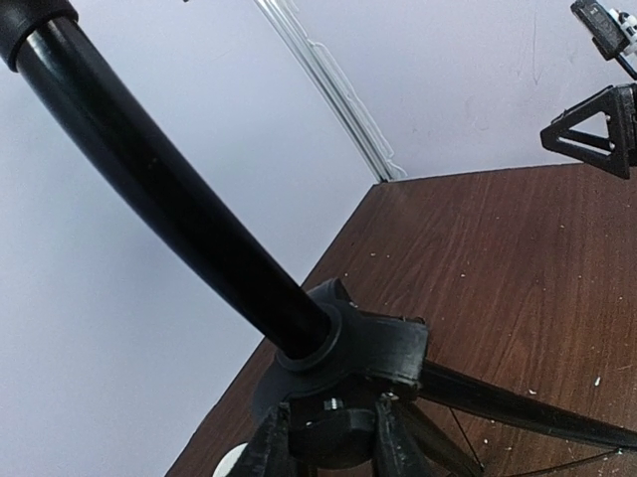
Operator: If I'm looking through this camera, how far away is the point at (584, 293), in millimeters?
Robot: 299 mm from the camera.
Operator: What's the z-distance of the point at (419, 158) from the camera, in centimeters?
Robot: I'd say 72 cm.
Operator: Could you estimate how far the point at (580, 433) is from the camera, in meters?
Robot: The camera is 0.11 m from the point at (580, 433).
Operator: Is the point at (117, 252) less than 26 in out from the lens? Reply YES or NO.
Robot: YES
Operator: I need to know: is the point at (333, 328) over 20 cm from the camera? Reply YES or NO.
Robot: NO
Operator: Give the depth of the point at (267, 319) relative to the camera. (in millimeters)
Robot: I'd estimate 95 mm.
